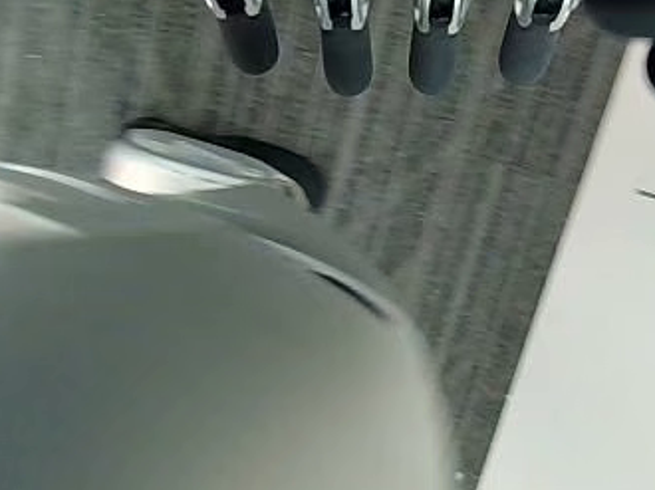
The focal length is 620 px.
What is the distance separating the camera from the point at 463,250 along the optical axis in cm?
65.1

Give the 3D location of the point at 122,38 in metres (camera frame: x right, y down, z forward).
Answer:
(-0.176, -0.183, 0.583)

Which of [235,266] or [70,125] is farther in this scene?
[70,125]

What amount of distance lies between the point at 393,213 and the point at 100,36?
308 mm

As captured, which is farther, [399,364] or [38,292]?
[399,364]

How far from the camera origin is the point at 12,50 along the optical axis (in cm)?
58.4

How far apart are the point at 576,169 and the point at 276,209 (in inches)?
21.26

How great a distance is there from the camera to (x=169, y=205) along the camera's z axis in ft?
0.48

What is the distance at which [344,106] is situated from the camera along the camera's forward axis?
605mm

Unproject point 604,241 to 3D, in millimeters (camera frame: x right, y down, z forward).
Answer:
(276, -3, 584)

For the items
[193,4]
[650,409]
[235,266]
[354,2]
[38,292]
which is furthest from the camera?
[193,4]

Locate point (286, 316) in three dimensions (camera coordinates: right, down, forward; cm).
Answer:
(-0.8, 1.4, 13.0)

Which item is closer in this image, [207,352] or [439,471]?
[207,352]

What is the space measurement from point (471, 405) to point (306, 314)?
623 millimetres

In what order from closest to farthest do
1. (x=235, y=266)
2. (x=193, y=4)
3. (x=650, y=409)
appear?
(x=235, y=266), (x=650, y=409), (x=193, y=4)

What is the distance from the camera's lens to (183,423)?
10.2 centimetres

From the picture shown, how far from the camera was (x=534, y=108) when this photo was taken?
1.996 ft

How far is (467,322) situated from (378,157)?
211 millimetres

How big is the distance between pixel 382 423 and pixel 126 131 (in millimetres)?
527

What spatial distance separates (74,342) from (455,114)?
55.2 cm

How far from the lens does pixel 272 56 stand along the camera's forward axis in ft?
0.57

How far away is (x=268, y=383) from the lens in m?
0.12

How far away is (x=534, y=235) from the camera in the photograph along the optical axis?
648 mm
